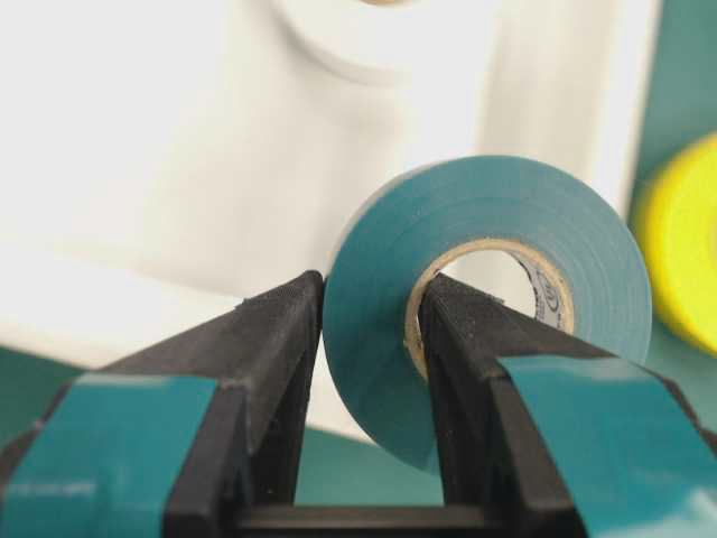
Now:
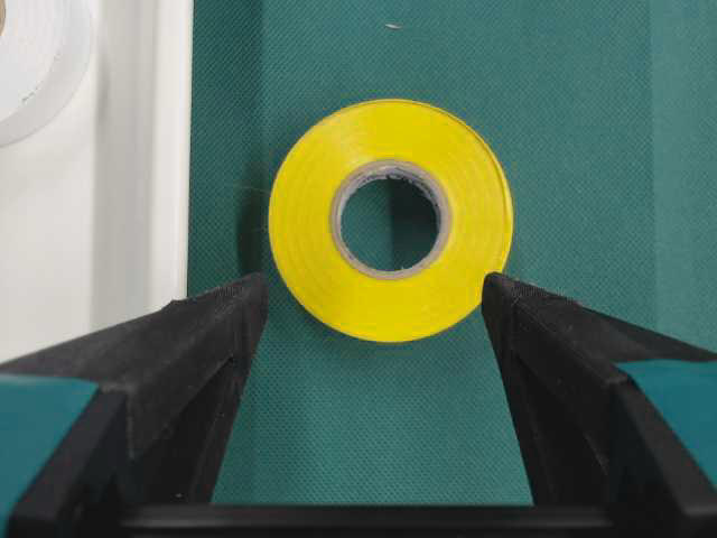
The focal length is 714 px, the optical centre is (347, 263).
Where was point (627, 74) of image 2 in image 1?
out of view
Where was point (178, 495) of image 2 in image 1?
on the gripper
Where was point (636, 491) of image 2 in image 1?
on the gripper
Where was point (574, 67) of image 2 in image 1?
out of view
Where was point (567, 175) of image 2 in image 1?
out of view
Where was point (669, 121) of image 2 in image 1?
out of view
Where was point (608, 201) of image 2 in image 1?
out of view
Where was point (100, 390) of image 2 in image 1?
on the gripper
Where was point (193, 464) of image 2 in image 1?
on the gripper
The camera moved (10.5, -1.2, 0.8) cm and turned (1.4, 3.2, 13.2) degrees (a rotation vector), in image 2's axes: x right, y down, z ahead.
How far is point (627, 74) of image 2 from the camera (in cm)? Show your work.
In image 1: out of view, so can't triangulate
Estimated depth ≈ 23.4 cm
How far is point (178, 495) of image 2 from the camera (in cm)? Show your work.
In image 1: it moves with the camera, so can't triangulate
Estimated depth ≈ 12.3 cm
